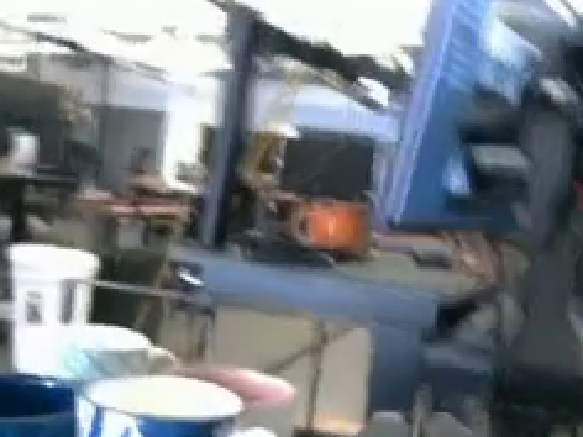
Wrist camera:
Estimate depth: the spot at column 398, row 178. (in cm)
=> About 105.8 centimetres.
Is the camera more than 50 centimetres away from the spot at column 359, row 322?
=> Yes.
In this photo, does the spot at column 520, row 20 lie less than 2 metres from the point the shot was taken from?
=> Yes.
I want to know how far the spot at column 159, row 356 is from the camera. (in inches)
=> About 21.8 inches.
